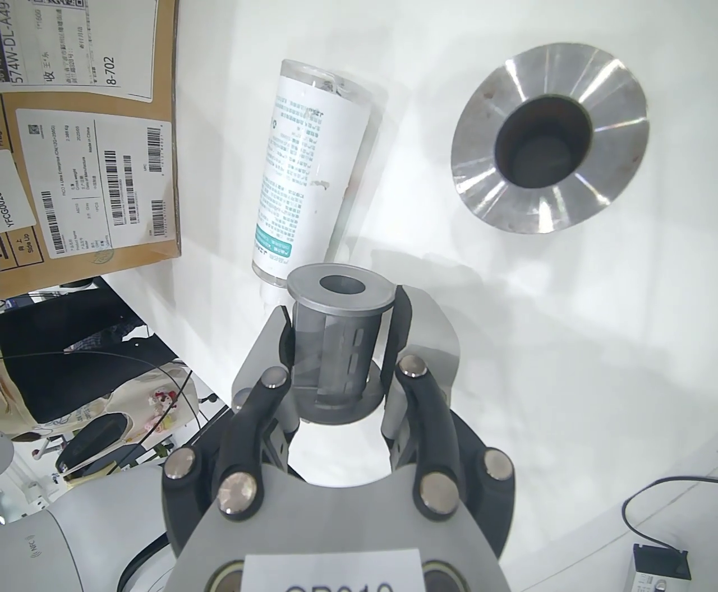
estimated 3D distance, pixel (226, 213) to pixel (446, 34) (centimeters): 17.9
estimated 3D distance, pixel (586, 270) to the grey flanged metal sleeve seen at (336, 360) (centimeters): 9.9
estimated 3D distance, pixel (493, 485) to pixel (243, 162) (centimeters): 20.7
estimated 3D distance, pixel (527, 329) to pixel (309, 179) (centimeters): 11.2
the grey flanged metal sleeve seen at (336, 360) z distance from camera (centimeters): 10.6
greater camera distance (pixel (309, 179), pixel (243, 162)): pixel (243, 162)
